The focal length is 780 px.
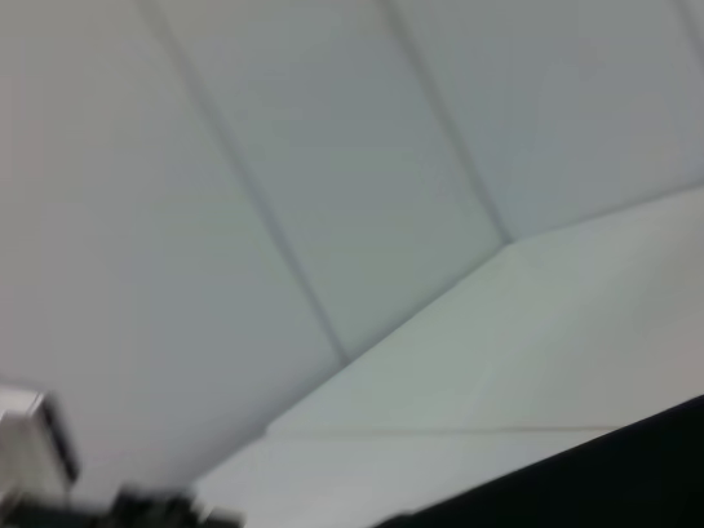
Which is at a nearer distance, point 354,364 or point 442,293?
point 354,364

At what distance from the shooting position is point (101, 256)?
923 millimetres

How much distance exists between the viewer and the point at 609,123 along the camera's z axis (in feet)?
3.640

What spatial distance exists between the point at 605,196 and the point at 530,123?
0.155 meters

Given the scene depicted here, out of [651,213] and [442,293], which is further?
[442,293]

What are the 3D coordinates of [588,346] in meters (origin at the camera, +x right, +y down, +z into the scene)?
(0.215, 0.075, 0.721)

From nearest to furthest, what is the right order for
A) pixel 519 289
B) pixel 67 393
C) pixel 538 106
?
pixel 67 393
pixel 519 289
pixel 538 106

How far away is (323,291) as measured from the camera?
108.3 centimetres

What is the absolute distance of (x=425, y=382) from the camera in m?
0.848

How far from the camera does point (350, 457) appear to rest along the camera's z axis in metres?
0.746

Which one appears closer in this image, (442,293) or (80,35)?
(80,35)

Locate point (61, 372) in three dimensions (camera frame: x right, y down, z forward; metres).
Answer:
(-0.327, 0.122, 0.879)

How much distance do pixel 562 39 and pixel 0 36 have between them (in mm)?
722

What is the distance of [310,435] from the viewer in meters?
0.870

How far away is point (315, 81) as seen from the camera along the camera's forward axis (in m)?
1.139

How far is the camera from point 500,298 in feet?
3.355

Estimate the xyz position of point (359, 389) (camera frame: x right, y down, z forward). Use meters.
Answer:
(0.009, 0.152, 0.947)

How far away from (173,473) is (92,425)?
4.42 inches

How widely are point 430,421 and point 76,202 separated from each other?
1.609 ft

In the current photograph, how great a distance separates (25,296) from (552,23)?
2.527ft

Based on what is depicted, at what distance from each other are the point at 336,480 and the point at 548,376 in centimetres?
21.2

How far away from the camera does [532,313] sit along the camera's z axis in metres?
0.894

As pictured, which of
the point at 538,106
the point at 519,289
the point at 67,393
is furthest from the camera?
the point at 538,106
